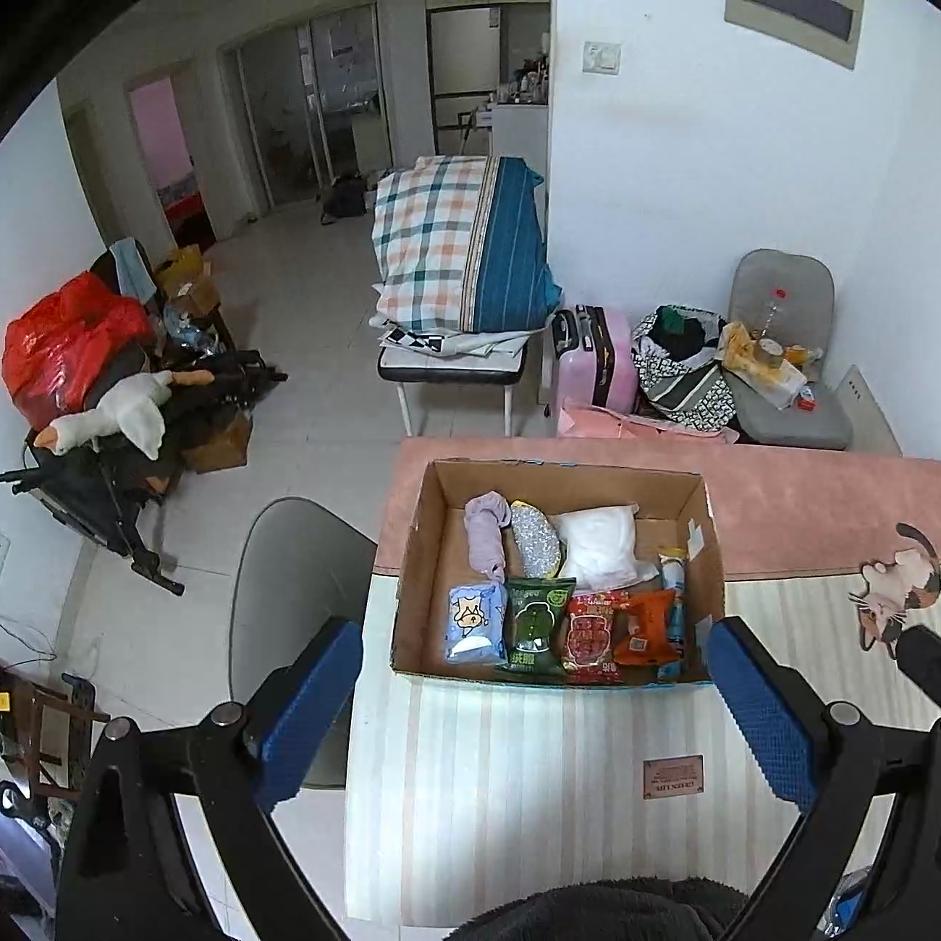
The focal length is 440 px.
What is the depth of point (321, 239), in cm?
269.3
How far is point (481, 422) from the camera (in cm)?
166.1
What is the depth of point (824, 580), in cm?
55.3
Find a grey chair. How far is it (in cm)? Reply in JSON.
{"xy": [297, 565], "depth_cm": 50.2}
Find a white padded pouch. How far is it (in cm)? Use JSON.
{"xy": [598, 543], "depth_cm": 51.9}
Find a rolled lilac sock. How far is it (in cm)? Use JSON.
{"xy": [487, 536], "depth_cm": 53.8}
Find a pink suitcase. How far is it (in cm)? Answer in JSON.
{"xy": [594, 355], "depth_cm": 114.6}
